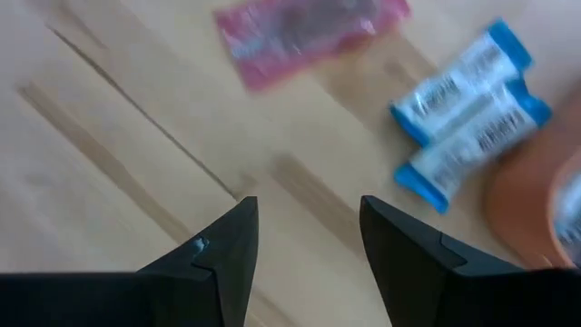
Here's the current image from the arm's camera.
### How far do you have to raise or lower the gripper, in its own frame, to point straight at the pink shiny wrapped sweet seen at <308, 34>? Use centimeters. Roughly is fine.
7 cm up

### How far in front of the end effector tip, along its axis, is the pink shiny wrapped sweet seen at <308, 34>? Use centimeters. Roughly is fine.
11 cm

